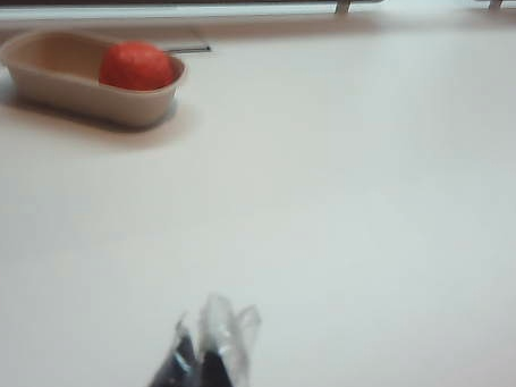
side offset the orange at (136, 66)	10 cm left
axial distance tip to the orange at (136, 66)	41 cm
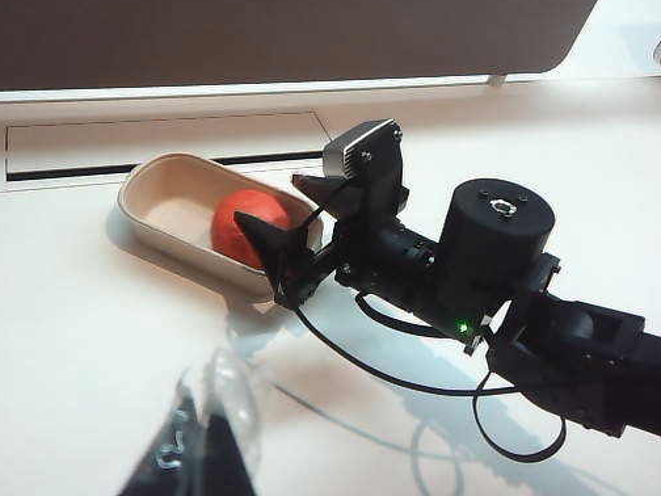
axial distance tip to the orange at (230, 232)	37 cm
